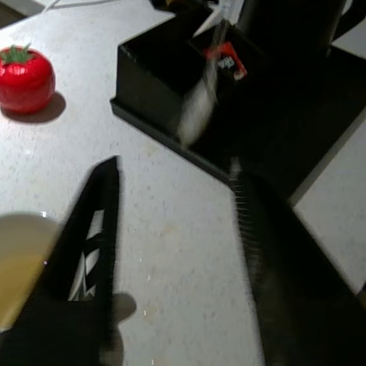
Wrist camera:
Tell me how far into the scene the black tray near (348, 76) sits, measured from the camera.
24.9 inches
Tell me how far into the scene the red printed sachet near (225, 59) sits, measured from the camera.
21.1 inches
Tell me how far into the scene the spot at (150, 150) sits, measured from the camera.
19.1 inches
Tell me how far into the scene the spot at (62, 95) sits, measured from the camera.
20.7 inches
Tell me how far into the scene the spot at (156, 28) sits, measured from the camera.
19.3 inches
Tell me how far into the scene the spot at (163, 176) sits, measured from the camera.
18.2 inches
